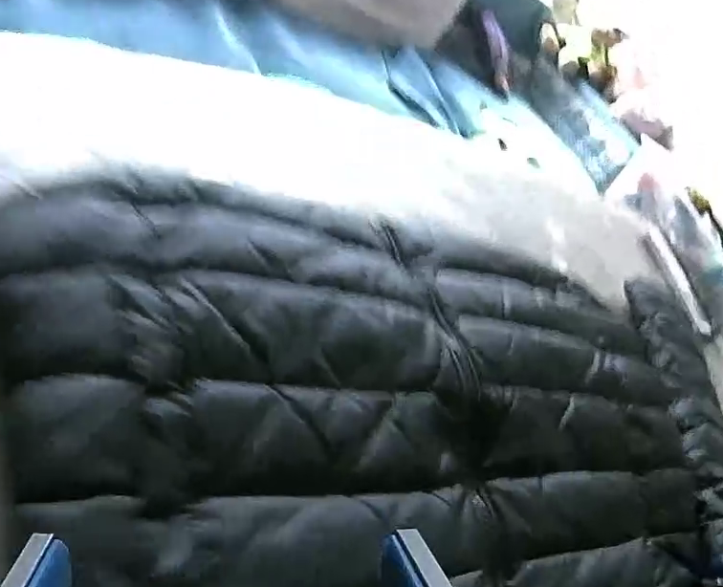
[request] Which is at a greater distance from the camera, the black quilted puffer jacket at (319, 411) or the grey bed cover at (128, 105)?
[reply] The grey bed cover is further.
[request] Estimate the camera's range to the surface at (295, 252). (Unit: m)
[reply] Looks like 0.290 m.
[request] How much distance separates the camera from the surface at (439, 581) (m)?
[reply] Maybe 0.091 m.
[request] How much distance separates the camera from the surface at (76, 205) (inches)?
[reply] I'd say 9.8 in.
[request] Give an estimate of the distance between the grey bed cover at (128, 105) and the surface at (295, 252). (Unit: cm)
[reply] ~17.4 cm
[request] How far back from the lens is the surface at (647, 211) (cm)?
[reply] Close to 146.0 cm.
